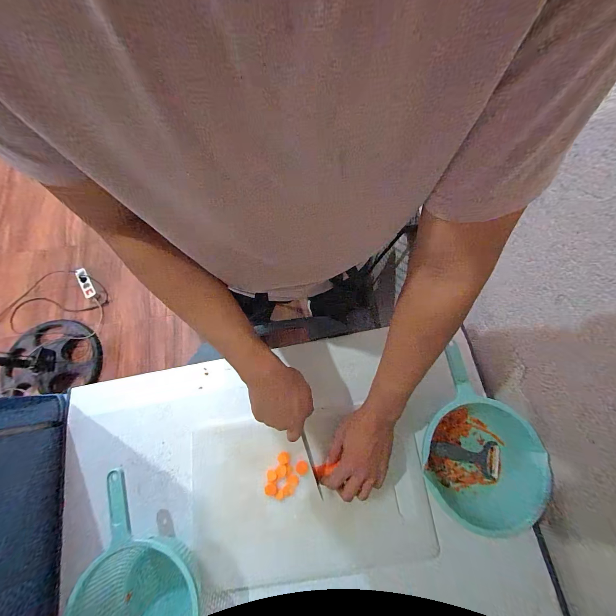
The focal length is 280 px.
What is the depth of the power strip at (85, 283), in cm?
141.6
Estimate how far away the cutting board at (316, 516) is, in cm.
47.4
